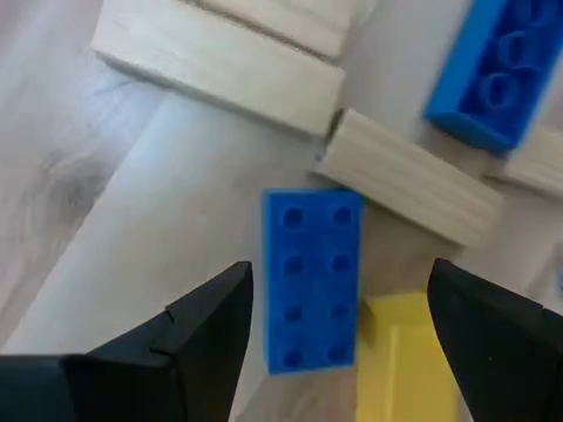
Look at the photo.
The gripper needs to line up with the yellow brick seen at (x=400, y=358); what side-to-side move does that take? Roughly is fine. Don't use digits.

Right: two centimetres

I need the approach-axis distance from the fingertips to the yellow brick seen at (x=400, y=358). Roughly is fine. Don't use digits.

One centimetre

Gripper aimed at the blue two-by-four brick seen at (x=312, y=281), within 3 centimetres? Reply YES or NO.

YES

